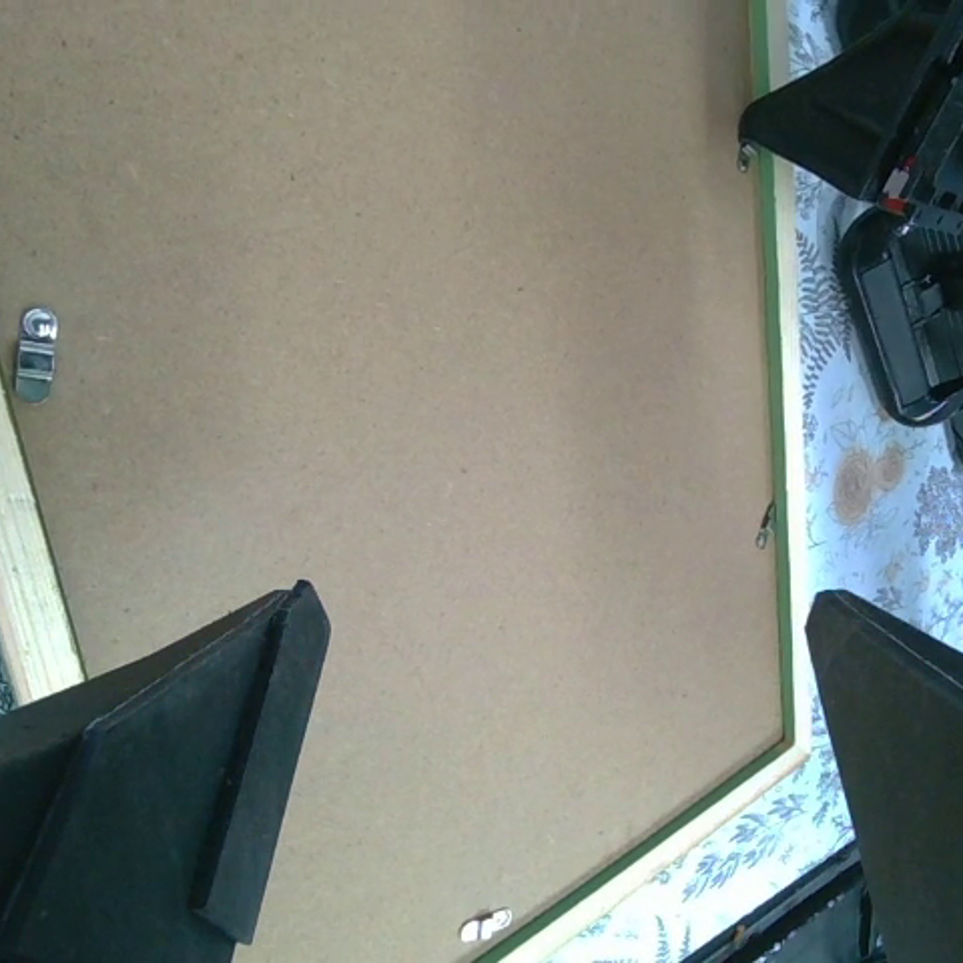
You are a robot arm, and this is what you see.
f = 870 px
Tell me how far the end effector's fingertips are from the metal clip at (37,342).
Close to 15.9 centimeters.
